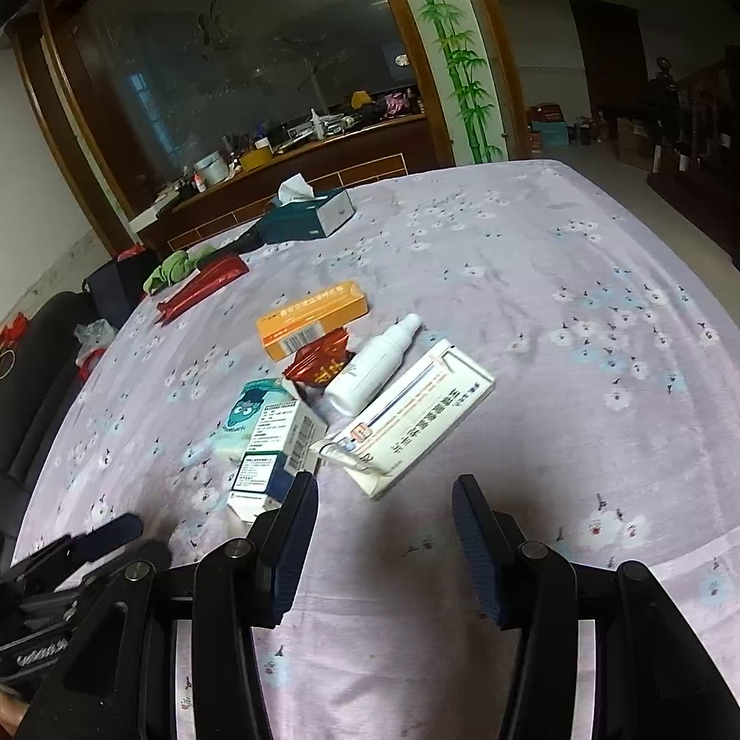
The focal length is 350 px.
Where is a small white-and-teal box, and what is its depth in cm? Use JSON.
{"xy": [275, 453], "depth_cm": 20.2}
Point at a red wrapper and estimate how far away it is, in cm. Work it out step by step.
Location: (321, 358)
Edges: (295, 385), (349, 336)
Apparent size = √((349 - 295)² + (385 - 336)²) = 73 px
Real size ≈ 5.1 cm
Depth = focal length · real size / apparent size = 350 · 5.1 / 73 = 24.5 cm
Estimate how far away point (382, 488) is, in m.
0.20
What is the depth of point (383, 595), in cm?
16.6
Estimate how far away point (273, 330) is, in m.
0.32
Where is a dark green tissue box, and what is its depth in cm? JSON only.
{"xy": [312, 214], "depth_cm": 46.5}
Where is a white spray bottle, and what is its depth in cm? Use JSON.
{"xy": [376, 362], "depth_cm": 24.9}
